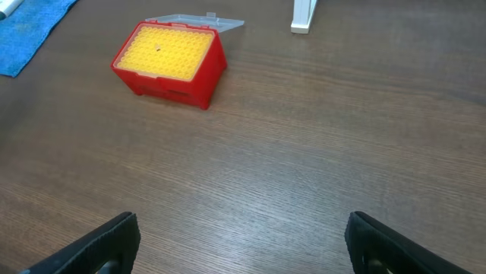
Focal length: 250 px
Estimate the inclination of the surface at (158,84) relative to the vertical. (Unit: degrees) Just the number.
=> 4
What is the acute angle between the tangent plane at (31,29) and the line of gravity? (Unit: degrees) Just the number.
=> 90
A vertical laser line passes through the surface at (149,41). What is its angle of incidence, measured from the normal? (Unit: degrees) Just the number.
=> 1
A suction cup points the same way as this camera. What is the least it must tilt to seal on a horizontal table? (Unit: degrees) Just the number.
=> 27
